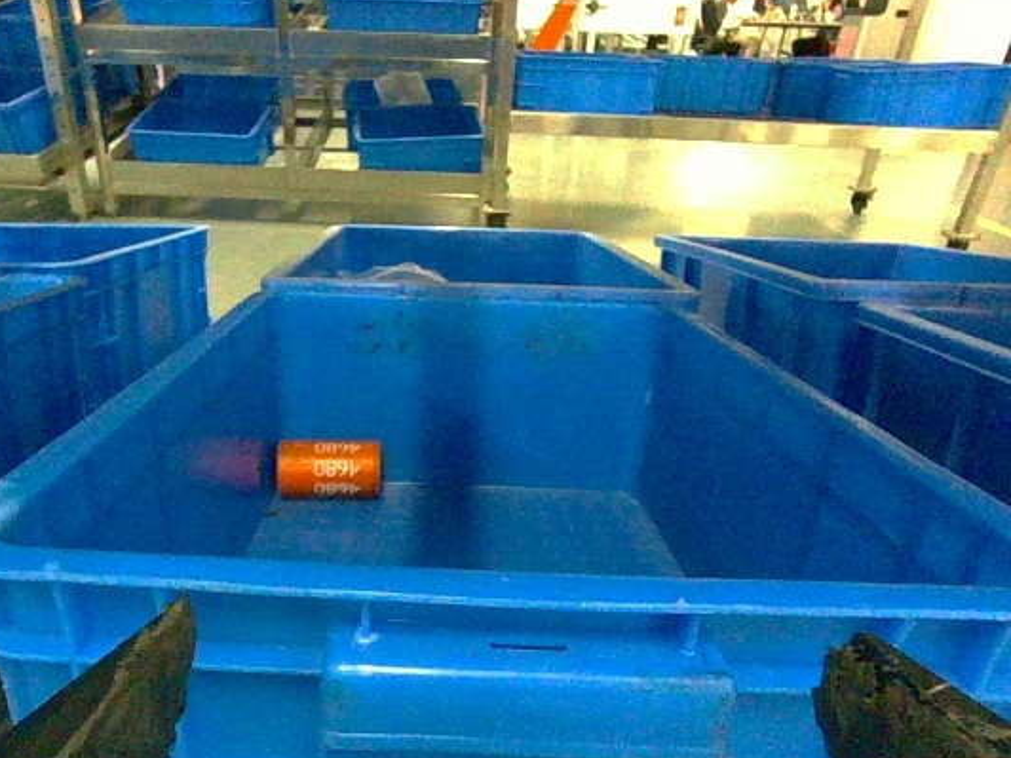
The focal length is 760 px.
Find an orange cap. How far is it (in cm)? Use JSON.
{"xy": [312, 468], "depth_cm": 58.3}
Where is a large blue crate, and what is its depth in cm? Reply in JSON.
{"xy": [620, 544], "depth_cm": 55.5}
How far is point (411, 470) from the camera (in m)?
0.62
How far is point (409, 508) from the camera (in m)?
0.59
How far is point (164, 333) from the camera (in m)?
0.88
